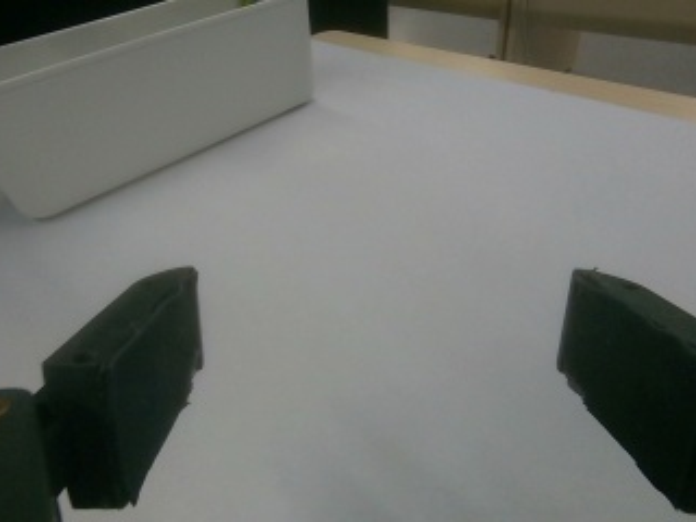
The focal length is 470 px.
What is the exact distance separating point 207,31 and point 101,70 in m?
0.081

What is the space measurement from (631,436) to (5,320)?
11.70 inches

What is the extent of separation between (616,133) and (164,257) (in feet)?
1.078

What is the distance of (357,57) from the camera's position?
0.527 metres

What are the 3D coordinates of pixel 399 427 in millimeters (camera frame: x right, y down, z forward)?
(21, 67, 191)

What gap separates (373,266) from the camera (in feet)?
0.871

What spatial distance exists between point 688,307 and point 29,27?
64.6cm

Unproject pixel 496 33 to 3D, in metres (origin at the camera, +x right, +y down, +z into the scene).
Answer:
(0.536, -0.819, 1.707)

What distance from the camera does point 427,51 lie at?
56.4 centimetres

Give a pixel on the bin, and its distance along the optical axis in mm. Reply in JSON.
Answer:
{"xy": [138, 98], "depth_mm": 331}

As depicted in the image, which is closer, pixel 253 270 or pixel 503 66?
pixel 253 270

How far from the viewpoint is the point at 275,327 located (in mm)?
237

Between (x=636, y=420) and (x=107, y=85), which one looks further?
(x=107, y=85)

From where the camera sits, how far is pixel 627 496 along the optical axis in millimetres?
165

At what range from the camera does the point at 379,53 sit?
0.561 m

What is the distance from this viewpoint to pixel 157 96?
0.340 m

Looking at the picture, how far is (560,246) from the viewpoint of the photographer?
26.4 centimetres

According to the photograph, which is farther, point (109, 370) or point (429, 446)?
point (429, 446)
